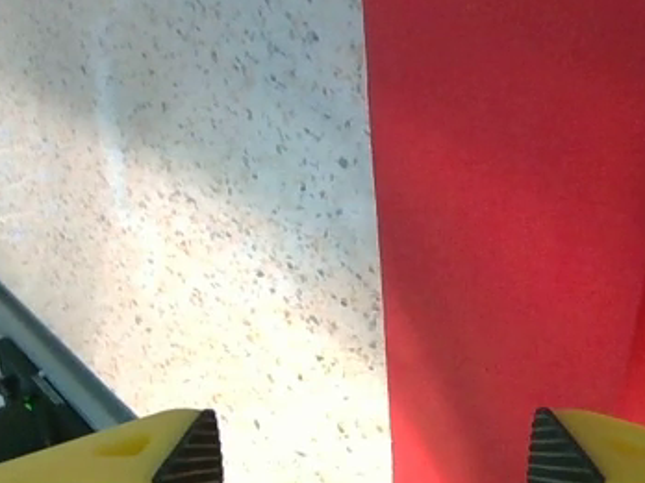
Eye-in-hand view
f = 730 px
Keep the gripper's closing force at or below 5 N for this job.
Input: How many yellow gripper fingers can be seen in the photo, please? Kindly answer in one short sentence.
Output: There are two yellow gripper fingers in view.
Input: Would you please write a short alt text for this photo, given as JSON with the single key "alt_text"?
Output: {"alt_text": "A robot gripper's view of a pale speckled surface beside a flat red area, with light and shadow falling across both."}
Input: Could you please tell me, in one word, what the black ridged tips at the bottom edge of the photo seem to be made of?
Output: Rubber
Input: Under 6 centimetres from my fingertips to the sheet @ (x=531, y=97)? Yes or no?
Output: no
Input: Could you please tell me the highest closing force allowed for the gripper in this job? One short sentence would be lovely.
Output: The highest closing force allowed is 5 N.
